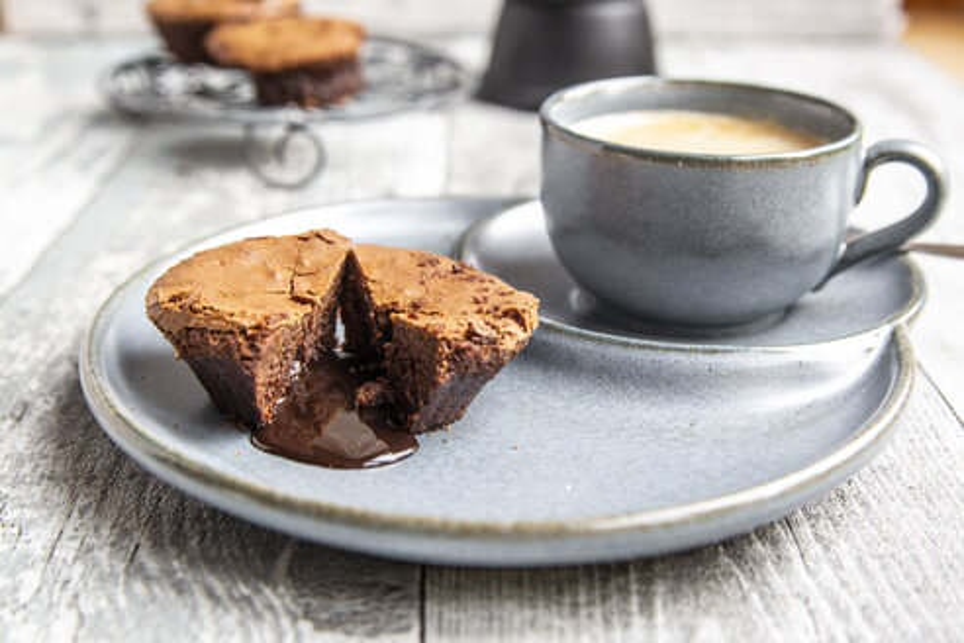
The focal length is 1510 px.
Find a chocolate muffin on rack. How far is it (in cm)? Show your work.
Position in the image: (294, 57)
Edges: (206, 44), (359, 67)
Span in pixels = sqrt((359 - 206)**2 + (67 - 44)**2) = 155 px
Physical span ~ 7.1 cm
Distance from the camera = focal length * physical span / span in pixels = 1510 * 7.1 / 155 = 69.2 cm
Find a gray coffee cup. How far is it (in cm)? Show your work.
Position in the image: (714, 202)
Edges: (541, 195), (937, 206)
Span in pixels = sqrt((937 - 541)**2 + (206 - 195)**2) = 396 px
Physical span ~ 11.4 cm
Distance from the camera = focal length * physical span / span in pixels = 1510 * 11.4 / 396 = 43.5 cm
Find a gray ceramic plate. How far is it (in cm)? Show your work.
Position in the image: (522, 430)
Edges: (93, 406), (880, 442)
Span in pixels = sqrt((880 - 93)**2 + (442 - 406)**2) = 788 px
Physical span ~ 19.9 cm
Distance from the camera = focal length * physical span / span in pixels = 1510 * 19.9 / 788 = 38.1 cm
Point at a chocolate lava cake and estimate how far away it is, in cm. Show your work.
Position in the image: (383, 320)
Edges: (147, 308), (528, 340)
Span in pixels = sqrt((528 - 147)**2 + (340 - 308)**2) = 382 px
Physical span ~ 10.0 cm
Distance from the camera = focal length * physical span / span in pixels = 1510 * 10.0 / 382 = 39.5 cm
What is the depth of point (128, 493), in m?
0.391
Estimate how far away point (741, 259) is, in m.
0.431
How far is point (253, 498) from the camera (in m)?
0.347
